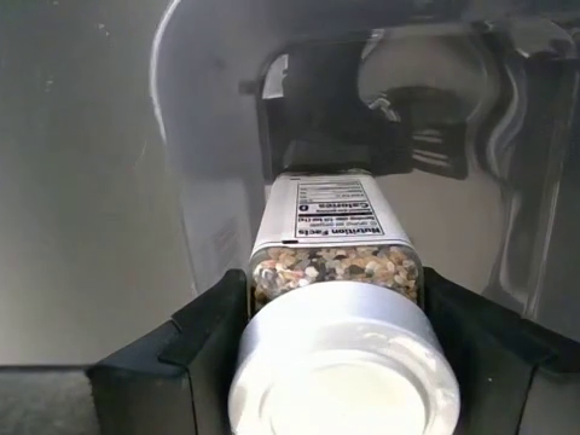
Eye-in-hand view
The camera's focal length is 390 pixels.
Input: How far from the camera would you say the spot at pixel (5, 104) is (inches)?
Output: 6.9 in
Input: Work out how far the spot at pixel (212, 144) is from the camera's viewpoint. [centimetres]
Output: 17.3 cm
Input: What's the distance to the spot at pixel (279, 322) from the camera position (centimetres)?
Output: 7.1 cm
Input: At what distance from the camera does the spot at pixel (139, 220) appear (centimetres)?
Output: 18.9 cm
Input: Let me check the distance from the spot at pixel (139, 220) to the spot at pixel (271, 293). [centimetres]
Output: 12.3 cm
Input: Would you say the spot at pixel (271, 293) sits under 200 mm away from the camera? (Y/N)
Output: Y
